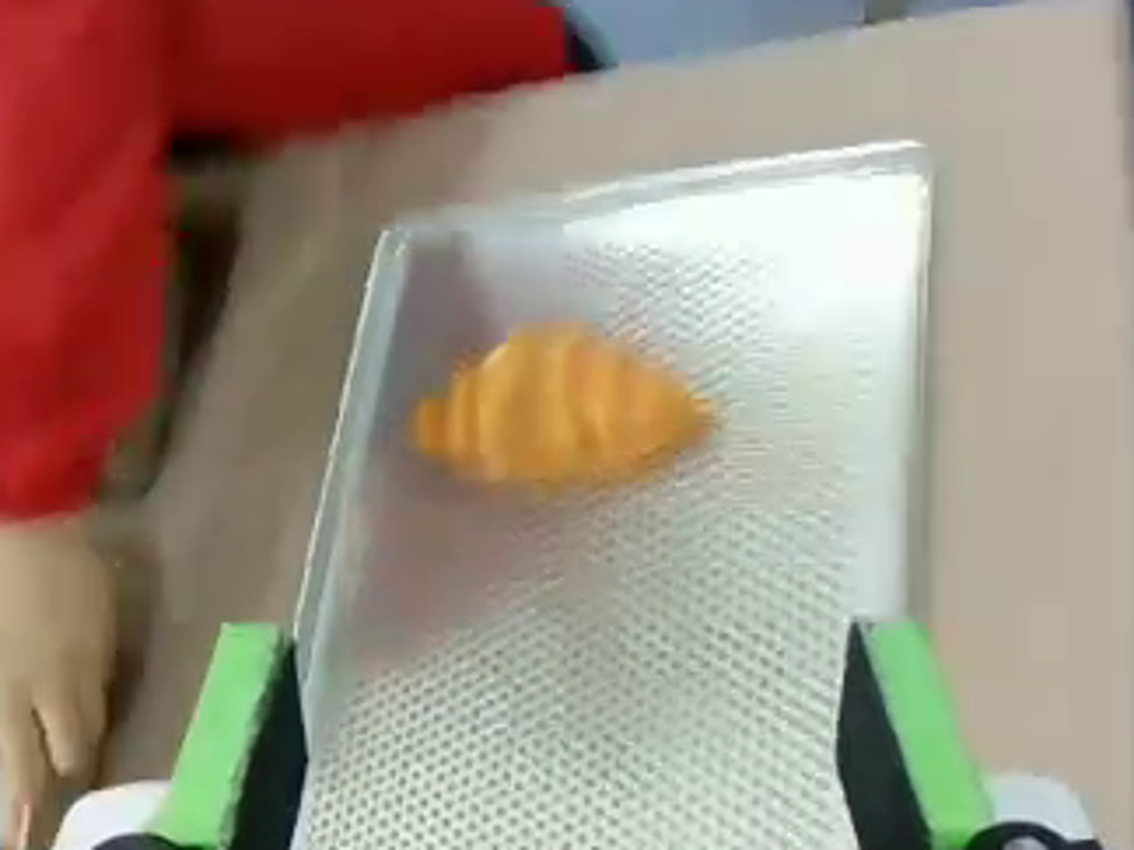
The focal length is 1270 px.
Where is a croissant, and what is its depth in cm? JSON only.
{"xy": [558, 407], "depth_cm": 56.6}
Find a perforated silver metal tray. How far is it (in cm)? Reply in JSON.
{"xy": [575, 830], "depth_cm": 51.5}
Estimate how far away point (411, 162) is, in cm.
74.4
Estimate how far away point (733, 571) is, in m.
0.536
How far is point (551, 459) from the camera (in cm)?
57.1
